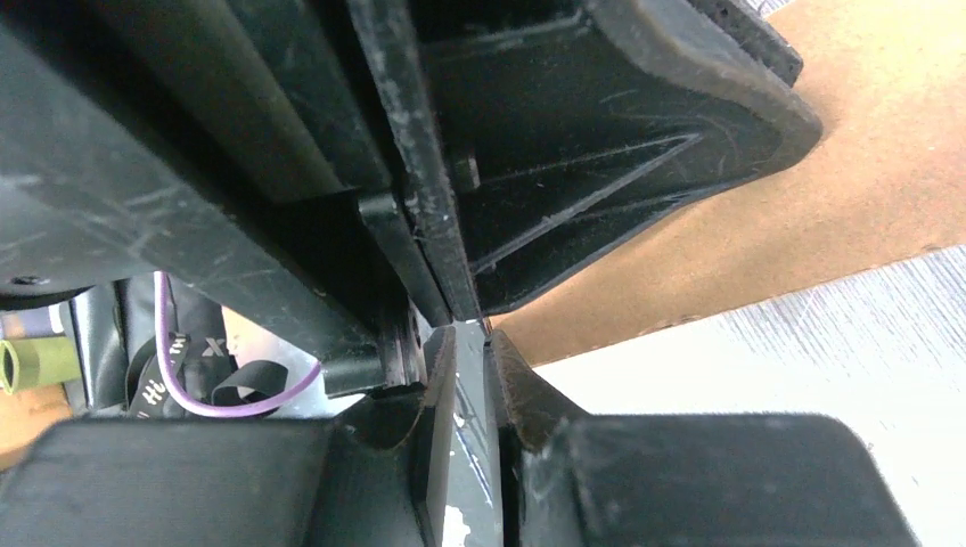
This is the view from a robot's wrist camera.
[INFO] lateral correction for the box seen at 797,217: right
[INFO] the box seen at 797,217 distance from lens (m): 0.107
